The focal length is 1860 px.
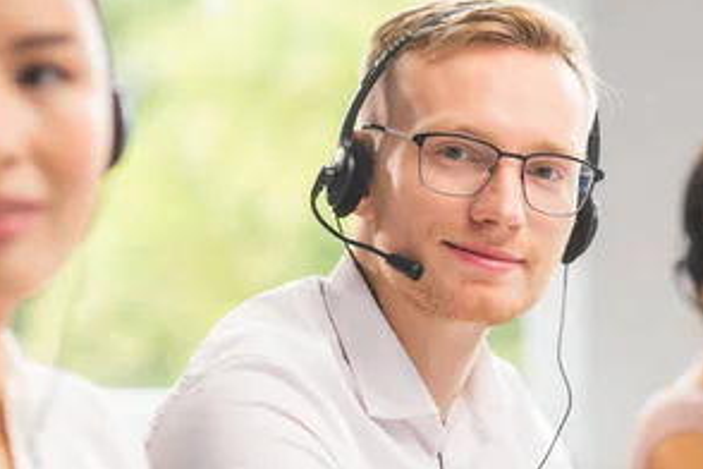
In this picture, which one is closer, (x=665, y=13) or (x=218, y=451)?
(x=218, y=451)

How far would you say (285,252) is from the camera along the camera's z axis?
12.1ft

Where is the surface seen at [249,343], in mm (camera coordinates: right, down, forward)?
(-80, 86, 1478)

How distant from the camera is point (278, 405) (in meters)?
1.43

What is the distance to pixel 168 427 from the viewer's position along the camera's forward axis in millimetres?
1438

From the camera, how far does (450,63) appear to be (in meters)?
1.56

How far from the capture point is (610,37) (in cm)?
326

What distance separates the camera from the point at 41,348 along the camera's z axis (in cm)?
106

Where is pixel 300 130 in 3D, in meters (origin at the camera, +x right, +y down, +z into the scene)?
(-0.10, -0.20, 3.65)

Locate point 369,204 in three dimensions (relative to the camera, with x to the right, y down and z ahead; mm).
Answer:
(16, -26, 1621)

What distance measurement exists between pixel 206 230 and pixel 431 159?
7.12 ft

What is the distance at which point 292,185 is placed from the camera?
367 cm

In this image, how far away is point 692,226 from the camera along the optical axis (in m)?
2.56

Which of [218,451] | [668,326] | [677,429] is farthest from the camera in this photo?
[668,326]

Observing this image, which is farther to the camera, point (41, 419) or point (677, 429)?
point (677, 429)

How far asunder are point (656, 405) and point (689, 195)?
1.04 feet

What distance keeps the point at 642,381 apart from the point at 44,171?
238cm

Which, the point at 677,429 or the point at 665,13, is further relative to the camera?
the point at 665,13

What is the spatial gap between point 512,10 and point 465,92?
9 centimetres

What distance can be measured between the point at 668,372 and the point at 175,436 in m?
1.96

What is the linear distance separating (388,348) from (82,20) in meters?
0.62

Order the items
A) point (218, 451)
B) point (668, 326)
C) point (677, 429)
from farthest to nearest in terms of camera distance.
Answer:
point (668, 326)
point (677, 429)
point (218, 451)

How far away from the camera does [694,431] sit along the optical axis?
2359 millimetres
